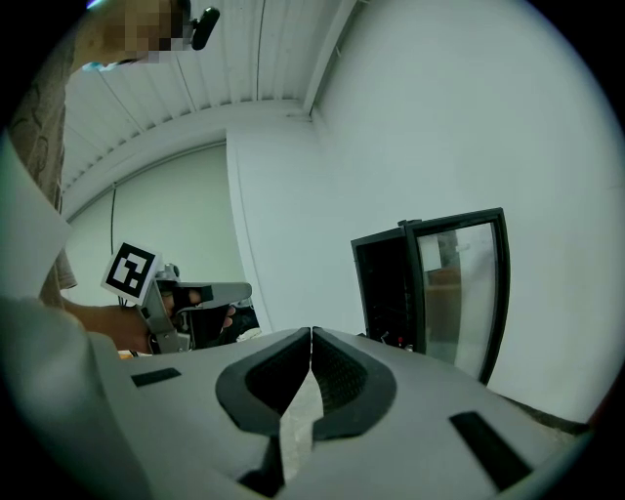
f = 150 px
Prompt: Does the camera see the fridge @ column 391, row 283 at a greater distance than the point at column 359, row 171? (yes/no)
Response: No

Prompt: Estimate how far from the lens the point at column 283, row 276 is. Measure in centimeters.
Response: 122.4 cm

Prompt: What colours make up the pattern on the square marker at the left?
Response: Black and white

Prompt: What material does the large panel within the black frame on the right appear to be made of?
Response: The panel appears to be made of transparent glass.

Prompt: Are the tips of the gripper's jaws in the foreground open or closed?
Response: Closed at the tips

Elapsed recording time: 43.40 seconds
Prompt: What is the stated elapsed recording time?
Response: 43.40 seconds

